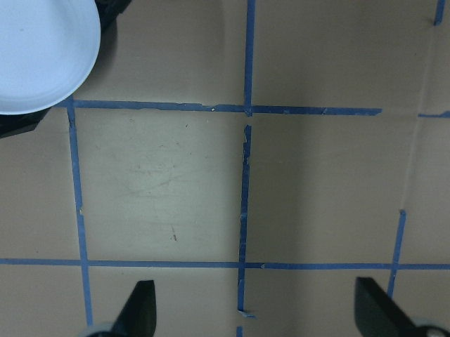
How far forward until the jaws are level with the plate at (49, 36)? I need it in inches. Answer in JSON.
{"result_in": 10.5}
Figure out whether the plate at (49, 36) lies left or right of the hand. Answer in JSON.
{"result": "left"}
